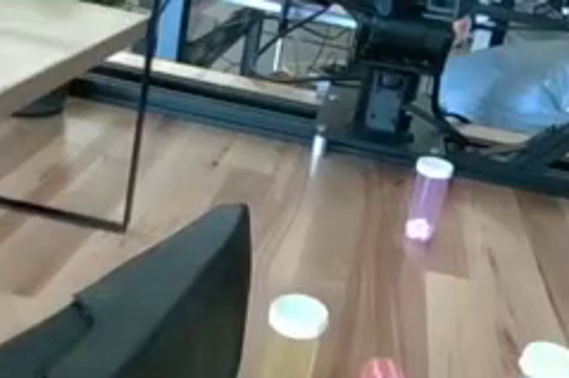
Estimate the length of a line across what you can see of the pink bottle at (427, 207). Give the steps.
Actual size ~ 6.8 cm
Endpoints: (421, 242), (437, 157)
Apparent size = sqrt((437 - 421)**2 + (242 - 157)**2) = 86 px
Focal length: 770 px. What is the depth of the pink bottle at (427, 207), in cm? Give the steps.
Depth = focal length * actual size / apparent size = 770 * 6.8 / 86 = 60.9 cm
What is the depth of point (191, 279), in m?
0.079
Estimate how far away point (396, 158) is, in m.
0.726
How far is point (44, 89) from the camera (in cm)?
33.4
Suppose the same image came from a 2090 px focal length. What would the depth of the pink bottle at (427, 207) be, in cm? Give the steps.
Depth = focal length * actual size / apparent size = 2090 * 6.8 / 86 = 165.3 cm
